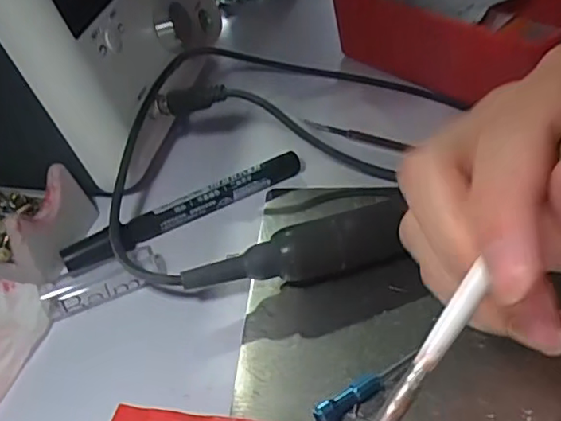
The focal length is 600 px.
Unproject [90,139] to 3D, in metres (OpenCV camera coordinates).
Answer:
(-0.107, -0.040, 0.337)

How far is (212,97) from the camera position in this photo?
35.9 cm

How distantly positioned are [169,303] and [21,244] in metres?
0.08

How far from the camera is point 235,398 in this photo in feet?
0.85

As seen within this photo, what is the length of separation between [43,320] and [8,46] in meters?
0.14

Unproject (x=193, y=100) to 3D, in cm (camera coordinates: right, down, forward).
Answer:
(-5.3, -6.6, 36.3)

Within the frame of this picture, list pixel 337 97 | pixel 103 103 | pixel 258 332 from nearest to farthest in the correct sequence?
pixel 258 332, pixel 103 103, pixel 337 97

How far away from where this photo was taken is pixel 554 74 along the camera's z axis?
0.546 feet

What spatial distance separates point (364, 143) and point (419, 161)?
0.21 meters

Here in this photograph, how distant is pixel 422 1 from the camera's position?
1.432 ft

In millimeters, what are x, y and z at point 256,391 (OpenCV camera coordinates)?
(-10, 78, 260)

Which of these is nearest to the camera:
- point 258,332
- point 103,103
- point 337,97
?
point 258,332

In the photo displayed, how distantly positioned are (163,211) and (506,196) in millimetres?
227

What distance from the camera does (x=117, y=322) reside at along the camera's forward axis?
0.991ft

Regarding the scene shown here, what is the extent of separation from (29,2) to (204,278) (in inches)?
6.38

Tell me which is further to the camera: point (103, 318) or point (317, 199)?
point (317, 199)

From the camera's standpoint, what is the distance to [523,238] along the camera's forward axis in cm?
13.6

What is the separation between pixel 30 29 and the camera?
299mm

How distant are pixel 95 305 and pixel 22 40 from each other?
13.8 cm

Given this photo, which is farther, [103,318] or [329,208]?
[329,208]

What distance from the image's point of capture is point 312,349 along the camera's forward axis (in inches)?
10.76

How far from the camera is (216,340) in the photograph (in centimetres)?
28.6
